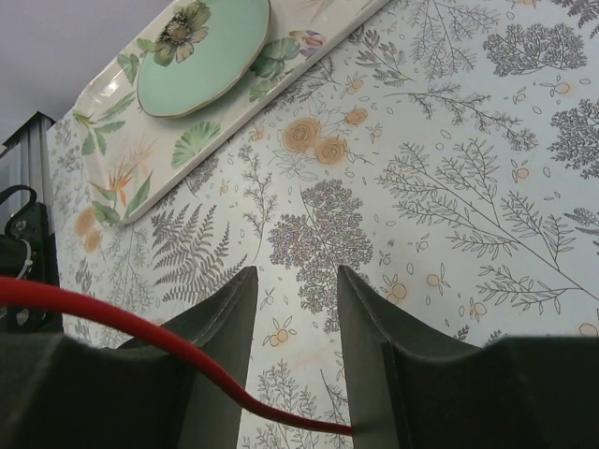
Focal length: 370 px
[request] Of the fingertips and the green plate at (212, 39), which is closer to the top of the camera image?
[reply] the green plate at (212, 39)
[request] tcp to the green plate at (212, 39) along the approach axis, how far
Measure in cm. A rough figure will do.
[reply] 39 centimetres
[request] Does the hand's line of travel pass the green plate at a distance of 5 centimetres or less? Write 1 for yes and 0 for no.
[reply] 0
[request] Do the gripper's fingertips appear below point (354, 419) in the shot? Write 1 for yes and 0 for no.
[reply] 0
